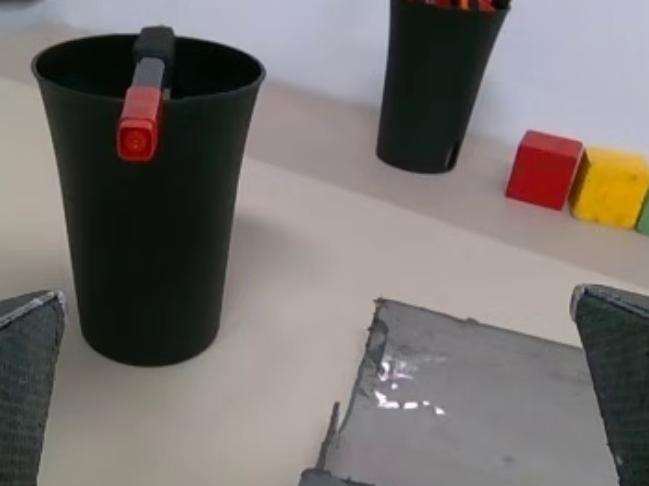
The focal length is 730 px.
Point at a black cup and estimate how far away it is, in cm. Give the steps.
Position in the image: (422, 130)
Endpoints: (420, 173), (447, 10)
Apparent size = sqrt((447 - 420)**2 + (173 - 10)**2) = 165 px
Physical size ~ 11.0 cm
Depth = focal length * physical size / apparent size = 730 * 11.0 / 165 = 48.7 cm
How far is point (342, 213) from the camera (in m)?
0.438
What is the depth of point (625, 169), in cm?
45.9
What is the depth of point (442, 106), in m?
0.492
